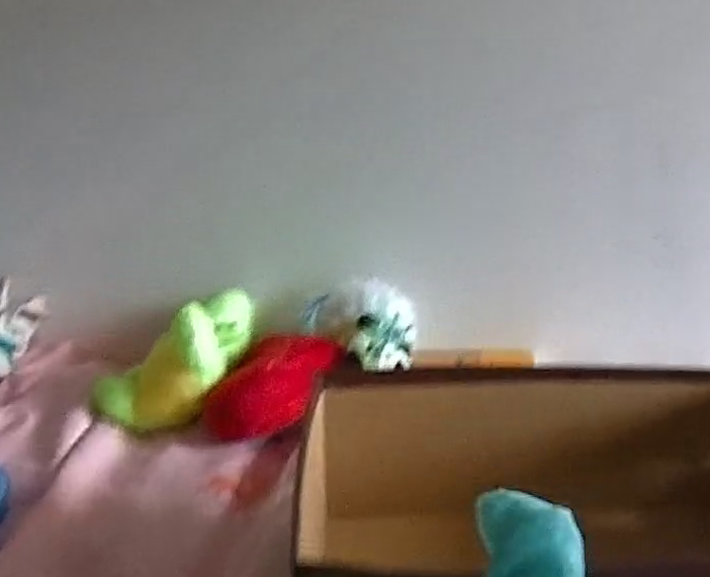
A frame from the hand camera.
does the open brown cardboard box at x=603, y=471 sit closer to the lens than the red plush at x=270, y=389 does
Write 1 for yes and 0 for no.
1

What depth does the camera see the point at x=162, y=278 at? Use mm. Digits only.
821

Tell me: the white toy at x=375, y=319 or the point at x=8, y=556, which is nearer the camera?
point at x=8, y=556

whether the point at x=17, y=524 is farther from the viewer than the point at x=353, y=243
Write 1 for yes and 0 for no.
0

Depth of the point at x=89, y=194 from the viewer? Use mm. Digits only.
808

Guess how far the point at x=419, y=295 is from the lens. Use mm. Digits only.
786

